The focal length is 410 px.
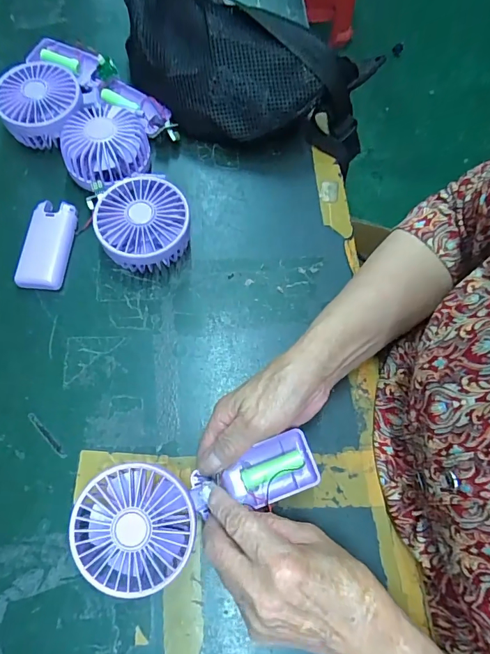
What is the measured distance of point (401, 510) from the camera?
12.52 inches

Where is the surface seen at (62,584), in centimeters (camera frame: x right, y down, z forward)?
(-14.1, 19.7, 29.6)

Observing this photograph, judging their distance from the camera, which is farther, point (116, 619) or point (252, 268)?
point (252, 268)

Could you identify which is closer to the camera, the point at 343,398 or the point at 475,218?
the point at 475,218

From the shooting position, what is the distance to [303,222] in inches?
17.05

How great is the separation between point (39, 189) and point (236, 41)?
24.9 centimetres

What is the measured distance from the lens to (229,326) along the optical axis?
1.265ft

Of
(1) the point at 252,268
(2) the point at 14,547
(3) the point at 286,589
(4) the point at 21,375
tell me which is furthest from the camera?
(1) the point at 252,268

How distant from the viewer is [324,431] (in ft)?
1.169

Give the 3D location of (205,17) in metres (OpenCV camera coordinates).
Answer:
(-0.043, -0.317, 0.437)

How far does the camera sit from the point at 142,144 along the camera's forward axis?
1.394 feet

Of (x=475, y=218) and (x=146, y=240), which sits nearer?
(x=475, y=218)

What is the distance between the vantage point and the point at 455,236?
13.67 inches

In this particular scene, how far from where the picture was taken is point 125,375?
360 mm

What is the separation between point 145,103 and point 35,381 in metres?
0.324

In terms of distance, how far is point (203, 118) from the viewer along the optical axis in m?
0.449

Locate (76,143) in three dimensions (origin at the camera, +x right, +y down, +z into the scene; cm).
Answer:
(-16.7, -17.9, 40.2)

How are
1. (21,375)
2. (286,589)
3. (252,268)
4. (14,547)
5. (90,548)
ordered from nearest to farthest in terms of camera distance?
(286,589) < (90,548) < (14,547) < (21,375) < (252,268)

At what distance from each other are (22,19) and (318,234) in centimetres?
47.1

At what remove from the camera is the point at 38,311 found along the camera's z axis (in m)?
0.382

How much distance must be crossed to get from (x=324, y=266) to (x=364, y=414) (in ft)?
0.487

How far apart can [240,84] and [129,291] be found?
23.3 centimetres
